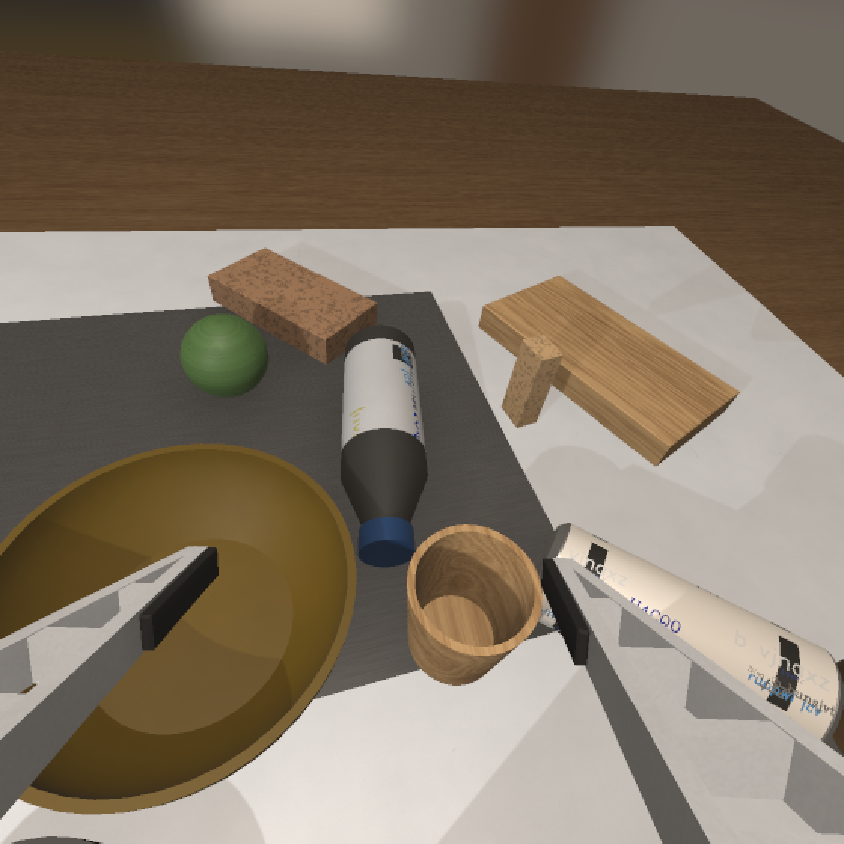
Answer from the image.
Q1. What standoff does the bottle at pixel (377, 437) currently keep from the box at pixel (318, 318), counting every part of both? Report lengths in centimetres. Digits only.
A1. 2.0

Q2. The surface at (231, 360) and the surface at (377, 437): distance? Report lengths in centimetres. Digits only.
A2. 11.5

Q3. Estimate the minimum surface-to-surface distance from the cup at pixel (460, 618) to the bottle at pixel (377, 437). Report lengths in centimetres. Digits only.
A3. 1.3

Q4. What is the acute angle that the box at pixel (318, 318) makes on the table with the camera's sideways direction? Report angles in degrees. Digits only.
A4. 34

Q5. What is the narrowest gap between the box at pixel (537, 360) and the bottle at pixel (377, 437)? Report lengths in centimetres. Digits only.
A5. 6.6

